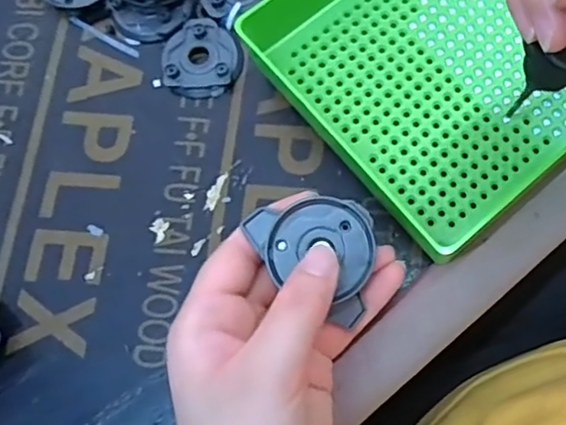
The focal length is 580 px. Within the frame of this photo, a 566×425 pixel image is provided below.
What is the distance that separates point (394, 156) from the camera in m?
0.275

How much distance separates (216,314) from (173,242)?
8.3cm

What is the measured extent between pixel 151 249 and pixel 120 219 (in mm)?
22

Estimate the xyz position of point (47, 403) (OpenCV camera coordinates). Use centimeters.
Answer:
(-10.0, 8.6, 28.8)

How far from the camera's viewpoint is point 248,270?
243 mm

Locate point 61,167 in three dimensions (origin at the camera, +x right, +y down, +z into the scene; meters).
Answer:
(-0.104, -0.021, 0.323)

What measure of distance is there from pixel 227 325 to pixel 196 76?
0.148 metres

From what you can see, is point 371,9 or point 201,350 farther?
point 371,9

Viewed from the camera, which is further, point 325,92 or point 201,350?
point 325,92

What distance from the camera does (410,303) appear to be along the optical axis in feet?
0.842

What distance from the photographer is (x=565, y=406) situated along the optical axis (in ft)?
0.935

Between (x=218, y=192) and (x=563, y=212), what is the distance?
0.169 meters

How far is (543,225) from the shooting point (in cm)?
25.4

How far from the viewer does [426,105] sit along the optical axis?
279 mm

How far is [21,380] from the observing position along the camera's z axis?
29.5 centimetres

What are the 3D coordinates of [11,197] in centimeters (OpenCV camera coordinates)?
(-12.7, -0.6, 32.5)

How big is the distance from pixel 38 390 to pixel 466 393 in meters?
0.236

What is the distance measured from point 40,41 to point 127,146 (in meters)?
0.080

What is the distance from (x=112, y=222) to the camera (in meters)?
0.308

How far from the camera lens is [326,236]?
235 mm
